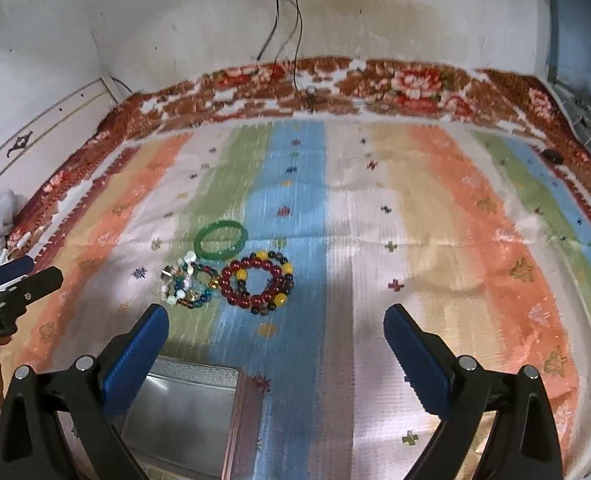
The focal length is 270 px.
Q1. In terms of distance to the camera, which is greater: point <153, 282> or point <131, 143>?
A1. As for point <153, 282> and point <131, 143>, the farther away is point <131, 143>.

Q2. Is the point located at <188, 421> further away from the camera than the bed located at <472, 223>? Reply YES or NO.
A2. NO

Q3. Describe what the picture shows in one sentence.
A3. Black gripper jaws with blue pads reach over a colourful striped cloth holding a green bangle, several beaded bracelets and a boxy object with a grey top, with a floral fabric and a pale wall behind.

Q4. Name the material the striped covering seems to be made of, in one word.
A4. Fabric

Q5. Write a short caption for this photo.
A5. Bracelets on a striped cloth

